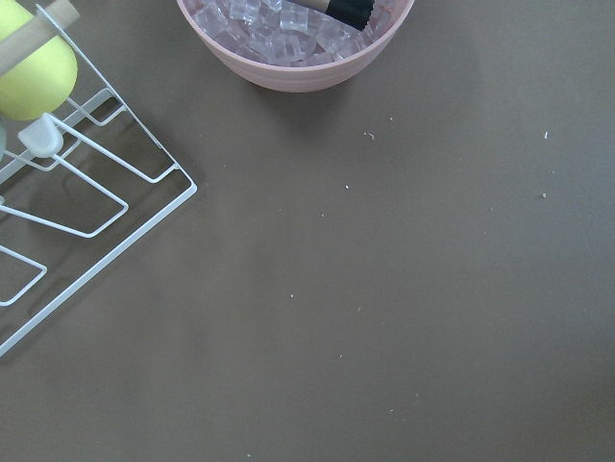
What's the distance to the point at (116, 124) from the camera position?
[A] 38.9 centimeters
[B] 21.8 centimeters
[A] 38.9 centimeters
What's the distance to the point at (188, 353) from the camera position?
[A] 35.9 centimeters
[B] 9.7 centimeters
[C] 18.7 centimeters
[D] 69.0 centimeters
[A] 35.9 centimeters
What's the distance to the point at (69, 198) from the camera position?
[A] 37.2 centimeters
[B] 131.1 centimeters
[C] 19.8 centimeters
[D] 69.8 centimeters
[A] 37.2 centimeters
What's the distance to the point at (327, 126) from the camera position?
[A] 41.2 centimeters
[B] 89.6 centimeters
[A] 41.2 centimeters
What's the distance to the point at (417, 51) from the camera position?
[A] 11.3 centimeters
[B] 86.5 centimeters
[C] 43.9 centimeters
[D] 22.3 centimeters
[C] 43.9 centimeters
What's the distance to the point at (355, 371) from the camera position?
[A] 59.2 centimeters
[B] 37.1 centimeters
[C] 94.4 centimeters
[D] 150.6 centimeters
[B] 37.1 centimeters
